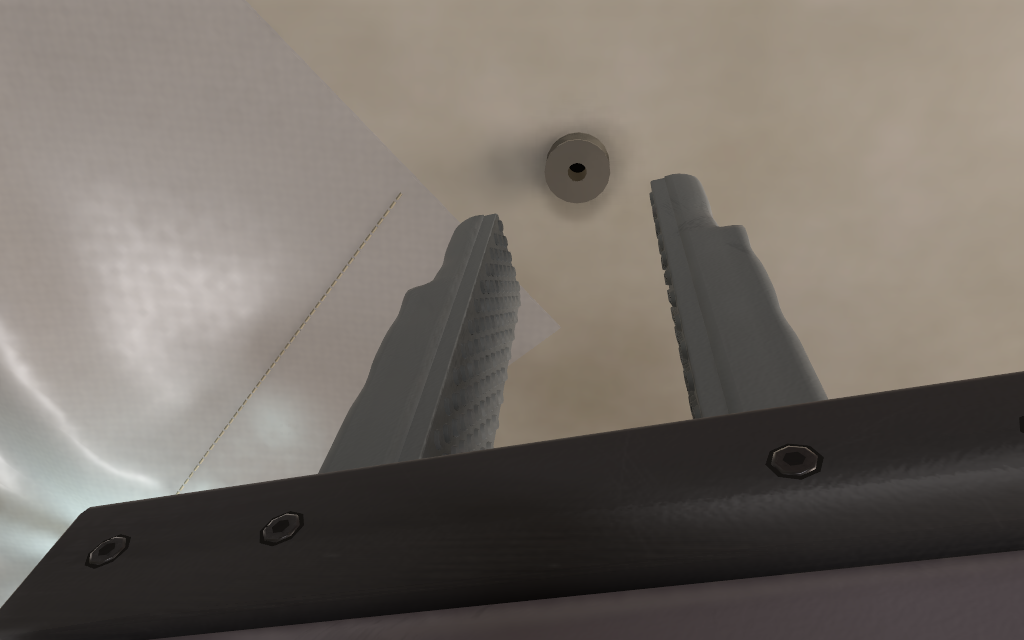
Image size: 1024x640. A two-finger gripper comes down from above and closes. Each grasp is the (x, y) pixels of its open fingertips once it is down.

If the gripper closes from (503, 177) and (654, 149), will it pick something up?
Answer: Yes

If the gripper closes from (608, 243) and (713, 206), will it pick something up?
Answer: No

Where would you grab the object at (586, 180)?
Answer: [[513, 163], [643, 167]]

